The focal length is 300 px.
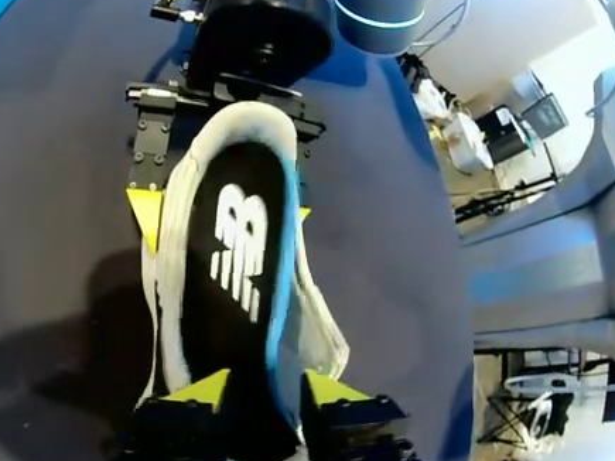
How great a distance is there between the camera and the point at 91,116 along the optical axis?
0.19 metres

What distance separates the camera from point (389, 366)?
0.27m

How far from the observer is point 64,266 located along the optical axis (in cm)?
15.4

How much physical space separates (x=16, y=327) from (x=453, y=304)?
0.45 metres

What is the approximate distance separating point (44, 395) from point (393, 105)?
20.33 inches

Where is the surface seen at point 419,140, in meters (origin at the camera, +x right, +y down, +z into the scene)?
(0.169, -0.135, 0.413)

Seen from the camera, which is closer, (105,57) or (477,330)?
(105,57)

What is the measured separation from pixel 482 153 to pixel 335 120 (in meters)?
2.08

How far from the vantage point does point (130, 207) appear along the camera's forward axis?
19.1 centimetres

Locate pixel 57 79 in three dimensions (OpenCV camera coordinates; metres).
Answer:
(-0.224, -0.151, 0.179)

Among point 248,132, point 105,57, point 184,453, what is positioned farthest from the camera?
point 105,57

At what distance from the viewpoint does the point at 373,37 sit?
0.27 m

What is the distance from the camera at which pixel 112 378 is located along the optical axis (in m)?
0.15

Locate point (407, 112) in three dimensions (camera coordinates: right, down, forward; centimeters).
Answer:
(16.0, -18.5, 42.6)

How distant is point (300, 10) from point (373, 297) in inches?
9.59

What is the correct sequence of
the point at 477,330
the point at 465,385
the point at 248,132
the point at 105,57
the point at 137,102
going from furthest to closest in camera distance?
the point at 477,330 → the point at 465,385 → the point at 105,57 → the point at 137,102 → the point at 248,132

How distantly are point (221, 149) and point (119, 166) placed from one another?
0.12 metres

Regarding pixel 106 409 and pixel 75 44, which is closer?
pixel 106 409

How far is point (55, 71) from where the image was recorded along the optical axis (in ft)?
0.59

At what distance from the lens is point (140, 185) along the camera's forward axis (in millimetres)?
143

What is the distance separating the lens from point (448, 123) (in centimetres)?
208.0

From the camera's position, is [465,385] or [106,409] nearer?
[106,409]

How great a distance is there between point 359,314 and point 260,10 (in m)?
0.24
